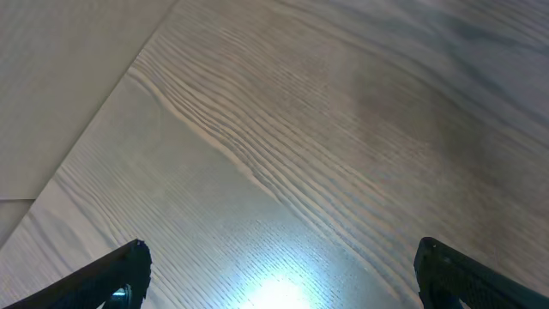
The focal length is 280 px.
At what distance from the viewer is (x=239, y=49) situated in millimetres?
368

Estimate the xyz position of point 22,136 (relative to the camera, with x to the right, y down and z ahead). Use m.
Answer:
(-0.339, -0.026, 0.368)

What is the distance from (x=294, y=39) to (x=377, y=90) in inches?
4.82

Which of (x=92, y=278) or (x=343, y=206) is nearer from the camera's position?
(x=92, y=278)

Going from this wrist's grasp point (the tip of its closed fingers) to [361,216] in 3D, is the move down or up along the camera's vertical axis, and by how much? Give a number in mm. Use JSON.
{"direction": "down", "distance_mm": 32}

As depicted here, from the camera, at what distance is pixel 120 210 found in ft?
1.242

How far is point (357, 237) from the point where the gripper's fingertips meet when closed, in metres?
0.223

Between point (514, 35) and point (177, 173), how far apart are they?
409mm

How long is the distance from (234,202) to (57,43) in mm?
294

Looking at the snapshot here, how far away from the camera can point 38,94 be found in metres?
0.354

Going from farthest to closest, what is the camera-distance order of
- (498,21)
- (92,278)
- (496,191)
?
(498,21)
(496,191)
(92,278)

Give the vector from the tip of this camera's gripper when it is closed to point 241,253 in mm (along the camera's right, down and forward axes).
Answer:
(-40, 81, 229)

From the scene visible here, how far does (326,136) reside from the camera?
0.319 metres

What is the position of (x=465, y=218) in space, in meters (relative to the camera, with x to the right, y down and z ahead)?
(0.186, 0.062, 0.271)

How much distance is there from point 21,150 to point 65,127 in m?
0.060

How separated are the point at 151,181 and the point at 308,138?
217 mm

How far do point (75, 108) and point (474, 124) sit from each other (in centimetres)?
50.6

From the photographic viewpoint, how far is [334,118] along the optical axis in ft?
1.050

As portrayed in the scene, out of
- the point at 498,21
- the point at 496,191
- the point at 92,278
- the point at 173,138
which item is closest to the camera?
the point at 92,278

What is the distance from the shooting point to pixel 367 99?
314 mm

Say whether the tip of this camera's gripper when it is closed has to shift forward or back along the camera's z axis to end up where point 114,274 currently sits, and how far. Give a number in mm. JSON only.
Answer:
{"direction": "back", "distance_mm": 19}

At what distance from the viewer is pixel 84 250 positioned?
1.260ft

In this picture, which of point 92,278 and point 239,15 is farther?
point 239,15

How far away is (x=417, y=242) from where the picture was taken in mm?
279

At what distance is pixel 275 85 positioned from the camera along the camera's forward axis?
0.346 m

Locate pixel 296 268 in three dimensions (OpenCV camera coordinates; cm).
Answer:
(2.2, 12.4, 30.6)

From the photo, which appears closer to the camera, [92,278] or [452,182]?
[92,278]
